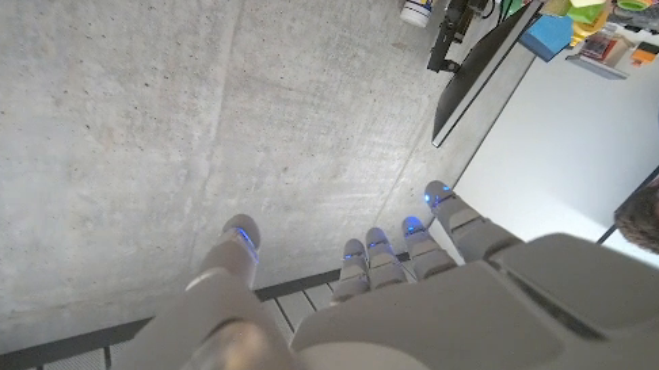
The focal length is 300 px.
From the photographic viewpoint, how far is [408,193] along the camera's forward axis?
6.948 ft

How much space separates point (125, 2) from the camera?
2.357 feet

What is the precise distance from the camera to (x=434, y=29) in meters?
1.427

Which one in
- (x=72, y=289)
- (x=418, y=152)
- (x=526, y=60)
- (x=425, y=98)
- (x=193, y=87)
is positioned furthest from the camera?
(x=526, y=60)

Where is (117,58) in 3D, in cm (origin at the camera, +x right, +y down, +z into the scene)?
(-54.7, -29.7, 75.9)

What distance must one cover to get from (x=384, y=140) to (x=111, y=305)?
144.9 centimetres

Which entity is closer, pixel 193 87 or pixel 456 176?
pixel 193 87

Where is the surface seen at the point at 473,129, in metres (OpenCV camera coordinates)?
(0.990, -0.345, 2.182)

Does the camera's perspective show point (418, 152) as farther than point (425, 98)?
Yes

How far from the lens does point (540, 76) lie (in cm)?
210.3

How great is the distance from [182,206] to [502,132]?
7.079 ft

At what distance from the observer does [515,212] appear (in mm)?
2147

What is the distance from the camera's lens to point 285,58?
3.457 ft

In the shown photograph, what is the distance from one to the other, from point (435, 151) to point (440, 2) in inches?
34.73

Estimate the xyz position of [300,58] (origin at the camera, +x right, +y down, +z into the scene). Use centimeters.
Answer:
(-10.7, -40.6, 108.8)

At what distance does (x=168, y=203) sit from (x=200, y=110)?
34.9 cm

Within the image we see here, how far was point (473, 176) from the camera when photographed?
2387 millimetres

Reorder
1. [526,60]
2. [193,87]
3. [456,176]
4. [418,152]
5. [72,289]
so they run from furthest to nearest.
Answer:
[456,176] → [526,60] → [418,152] → [72,289] → [193,87]

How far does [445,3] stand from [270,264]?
55.85 inches

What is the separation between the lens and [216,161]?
1093 mm

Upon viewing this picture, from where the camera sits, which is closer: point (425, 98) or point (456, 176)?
point (425, 98)

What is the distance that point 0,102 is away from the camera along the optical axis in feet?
2.170

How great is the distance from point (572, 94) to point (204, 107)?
84.06 inches
